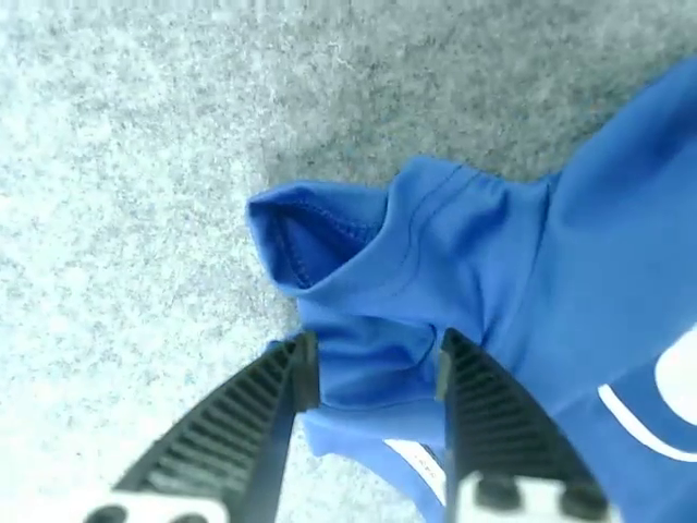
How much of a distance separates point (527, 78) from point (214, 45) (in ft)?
0.311

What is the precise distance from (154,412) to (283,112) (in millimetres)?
126

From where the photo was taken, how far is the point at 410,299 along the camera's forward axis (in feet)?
0.483

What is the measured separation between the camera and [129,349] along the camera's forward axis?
0.184 metres

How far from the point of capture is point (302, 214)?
148 mm

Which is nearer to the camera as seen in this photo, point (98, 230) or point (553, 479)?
point (553, 479)

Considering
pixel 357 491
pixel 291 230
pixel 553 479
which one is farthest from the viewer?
pixel 357 491

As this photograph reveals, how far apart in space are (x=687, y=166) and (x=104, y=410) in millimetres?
215

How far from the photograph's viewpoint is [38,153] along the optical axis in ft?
0.525

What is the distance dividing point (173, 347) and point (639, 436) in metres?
0.170

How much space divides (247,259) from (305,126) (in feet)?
0.162

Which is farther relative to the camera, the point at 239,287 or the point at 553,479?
the point at 239,287

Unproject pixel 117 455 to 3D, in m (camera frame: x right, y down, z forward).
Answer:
(-0.094, 0.079, 0.201)

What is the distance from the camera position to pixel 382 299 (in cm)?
14.6

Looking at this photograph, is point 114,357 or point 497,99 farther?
point 114,357

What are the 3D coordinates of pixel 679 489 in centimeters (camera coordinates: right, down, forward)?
(12.1, 8.3, 17.7)

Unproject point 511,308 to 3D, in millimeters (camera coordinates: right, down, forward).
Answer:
(51, 14, 152)

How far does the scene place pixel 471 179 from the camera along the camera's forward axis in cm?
14.8

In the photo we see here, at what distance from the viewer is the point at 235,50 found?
14.8cm

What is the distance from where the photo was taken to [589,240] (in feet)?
0.471

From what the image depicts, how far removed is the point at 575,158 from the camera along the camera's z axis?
0.145 metres

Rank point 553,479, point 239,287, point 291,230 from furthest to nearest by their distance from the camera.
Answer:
1. point 239,287
2. point 291,230
3. point 553,479

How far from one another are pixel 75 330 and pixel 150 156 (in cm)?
7.3
